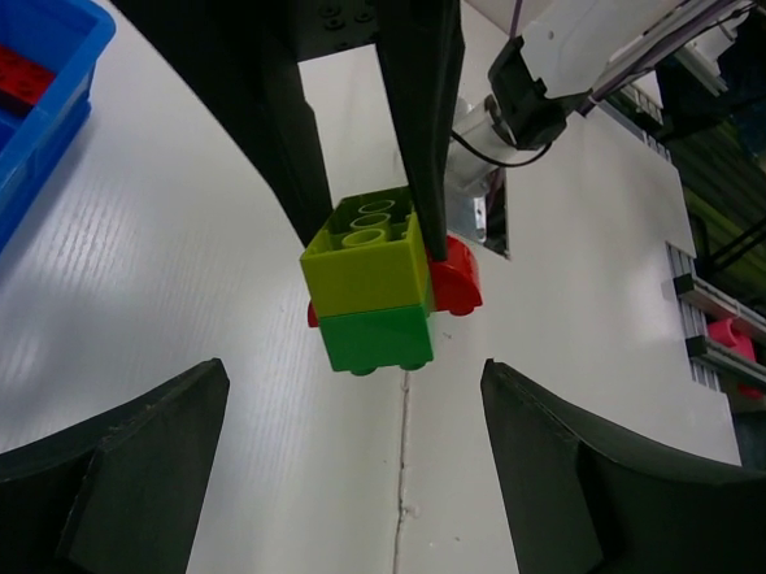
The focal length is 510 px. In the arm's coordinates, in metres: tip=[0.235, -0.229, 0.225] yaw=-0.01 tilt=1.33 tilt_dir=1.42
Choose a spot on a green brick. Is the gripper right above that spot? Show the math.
Green brick: pixel (368, 340)
Where the gripper would land: (343, 380)
Gap right in the image ≈ 0.002 m
Gap up in the image ≈ 0.010 m
Image right, in the arm's axes = (cos(yaw), sin(yaw)) = (cos(-0.01), sin(-0.01)) = (1.000, -0.010)
Image up, in the arm's axes = (-sin(yaw), cos(yaw)) = (0.010, 1.000)
Move = gap right × image right + gap up × image up = 0.002 × (1.000, -0.010) + 0.010 × (0.010, 1.000) = (0.002, 0.010) m
Target = tip + move = (0.235, -0.229) + (0.002, 0.010) = (0.237, -0.219) m
Length of the move = √(0.002² + 0.010²) = 0.010 m
Lined up (within 0.02 m)? 0.010 < 0.02, so yes
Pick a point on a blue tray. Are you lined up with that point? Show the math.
Blue tray: pixel (8, 155)
Where the gripper would land: (343, 380)
Gap right in the image ≈ -0.123 m
Gap up in the image ≈ 0.130 m
Image right, in the arm's axes = (cos(yaw), sin(yaw)) = (cos(-0.01), sin(-0.01)) = (1.000, -0.010)
Image up, in the arm's axes = (-sin(yaw), cos(yaw)) = (0.010, 1.000)
Move = gap right × image right + gap up × image up = -0.123 × (1.000, -0.010) + 0.130 × (0.010, 1.000) = (-0.122, 0.131) m
Target = tip + move = (0.235, -0.229) + (-0.122, 0.131) = (0.113, -0.098) m
Length of the move = √((-0.122)² + 0.131²) = 0.179 m
Lined up (within 0.02 m)? 0.179 ≥ 0.02, so no
